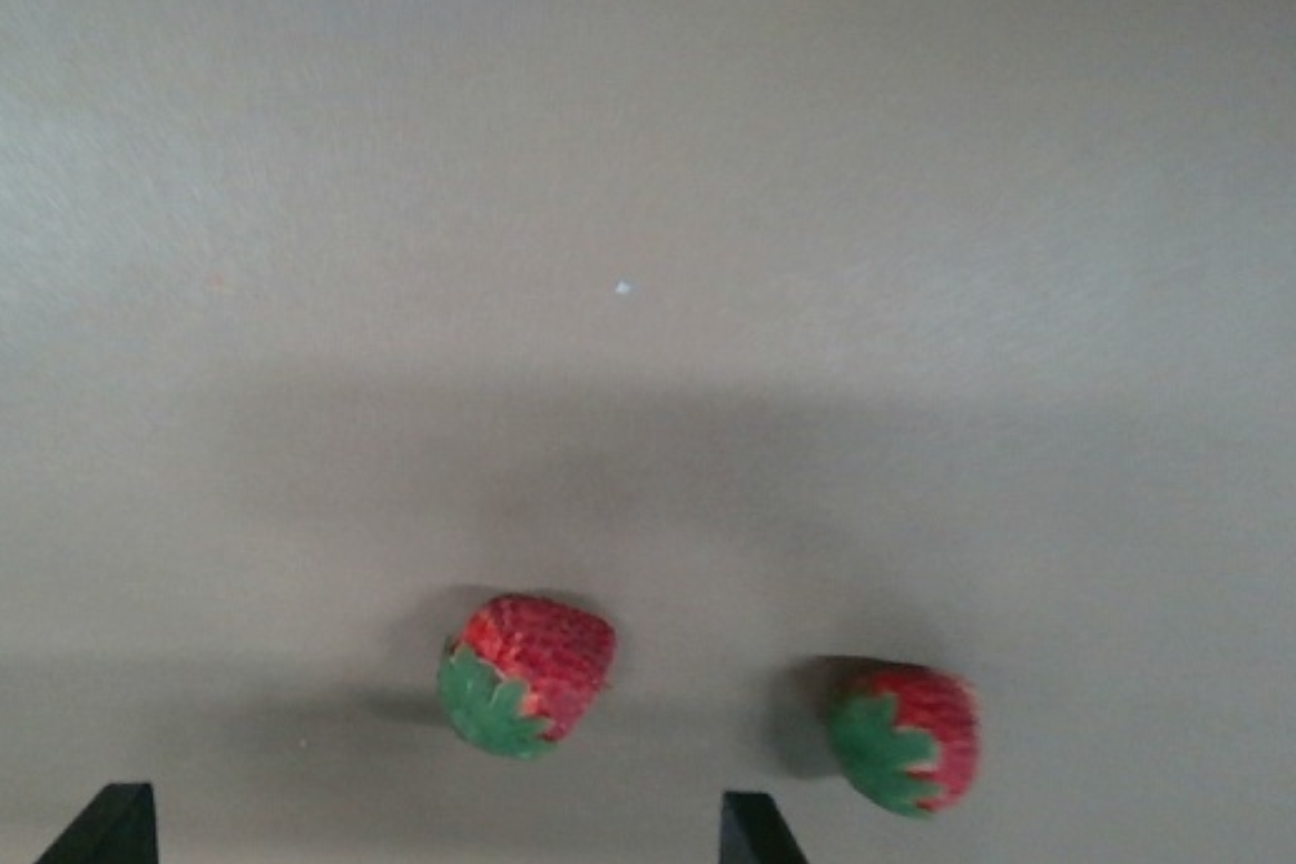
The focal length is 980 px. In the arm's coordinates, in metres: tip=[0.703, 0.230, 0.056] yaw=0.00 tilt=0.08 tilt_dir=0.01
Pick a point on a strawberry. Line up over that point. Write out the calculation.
Strawberry: pixel (523, 666)
Going straight down, the gripper lands at: (440, 695)
Error right in the picture ≈ 0.016 m
Error up in the picture ≈ 0.016 m
Picture right, in the arm's axes = (cos(yaw), sin(yaw)) = (cos(0.00), sin(0.00)) = (1.000, 0.000)
Picture up, in the arm's axes = (-sin(yaw), cos(yaw)) = (0.000, 1.000)
Move = error right · picture right + error up · picture up = 0.016 · (1.000, 0.000) + 0.016 · (0.000, 1.000) = (0.016, 0.016) m
Target = tip + move = (0.703, 0.230) + (0.016, 0.016) = (0.719, 0.246) m
Distance to move = √(0.016² + 0.016²) = 0.023 m
Lined up before moving (within 0.02 m)? 0.023 ≥ 0.02, so no
